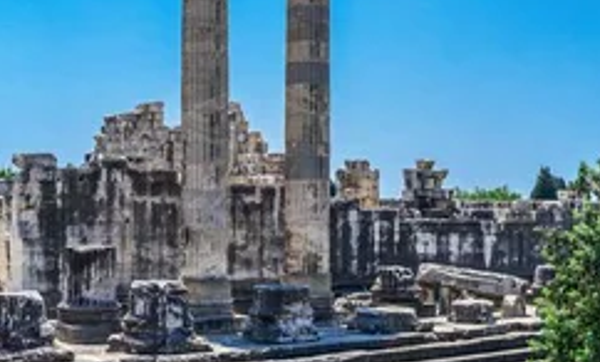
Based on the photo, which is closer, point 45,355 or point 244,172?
point 45,355

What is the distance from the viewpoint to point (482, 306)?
2317 cm

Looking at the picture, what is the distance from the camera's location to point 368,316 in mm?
20873

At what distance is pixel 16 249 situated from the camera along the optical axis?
79.4ft

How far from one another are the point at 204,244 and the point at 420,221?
42.1 ft

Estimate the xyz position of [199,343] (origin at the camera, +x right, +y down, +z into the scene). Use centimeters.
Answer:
(-147, 238, 1829)

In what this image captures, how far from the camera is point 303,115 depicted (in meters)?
23.1

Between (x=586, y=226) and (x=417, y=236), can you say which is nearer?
(x=586, y=226)

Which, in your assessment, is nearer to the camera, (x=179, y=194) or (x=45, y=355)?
(x=45, y=355)

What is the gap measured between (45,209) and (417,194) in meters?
16.2

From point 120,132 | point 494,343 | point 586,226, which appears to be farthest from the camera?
point 120,132

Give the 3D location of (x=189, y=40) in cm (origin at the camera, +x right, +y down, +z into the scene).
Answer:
(-192, -244, 2175)

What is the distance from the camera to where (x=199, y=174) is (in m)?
21.8

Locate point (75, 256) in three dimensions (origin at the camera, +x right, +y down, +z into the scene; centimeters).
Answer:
(-349, 118, 1942)

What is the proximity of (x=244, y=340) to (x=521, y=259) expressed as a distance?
1712 cm

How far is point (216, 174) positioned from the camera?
21828 millimetres

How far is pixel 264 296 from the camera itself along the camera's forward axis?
769 inches

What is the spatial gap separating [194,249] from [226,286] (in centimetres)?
86

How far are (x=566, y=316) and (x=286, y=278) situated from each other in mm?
8763

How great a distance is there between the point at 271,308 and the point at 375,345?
1.76 m

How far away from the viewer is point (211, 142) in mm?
21798

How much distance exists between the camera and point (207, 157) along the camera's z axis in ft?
71.5

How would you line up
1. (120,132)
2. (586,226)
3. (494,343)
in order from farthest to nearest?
(120,132)
(494,343)
(586,226)
